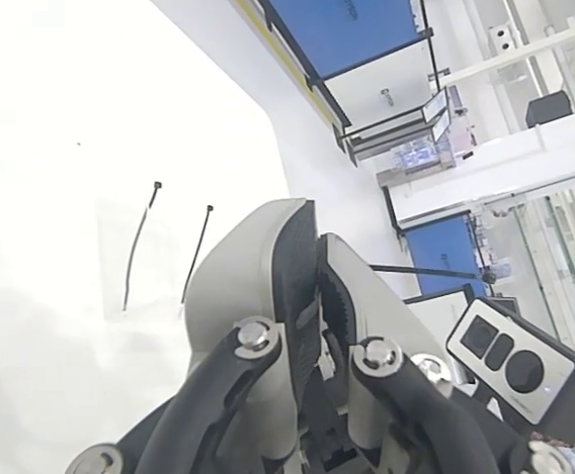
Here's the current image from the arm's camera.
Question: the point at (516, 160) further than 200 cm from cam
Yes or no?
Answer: Yes.

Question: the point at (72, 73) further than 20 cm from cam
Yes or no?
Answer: Yes.

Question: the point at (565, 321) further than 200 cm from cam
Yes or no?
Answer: Yes.

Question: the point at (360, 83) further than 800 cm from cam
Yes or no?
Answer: No.

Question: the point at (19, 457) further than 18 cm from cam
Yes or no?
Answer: Yes.

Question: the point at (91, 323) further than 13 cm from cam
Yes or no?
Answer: Yes.

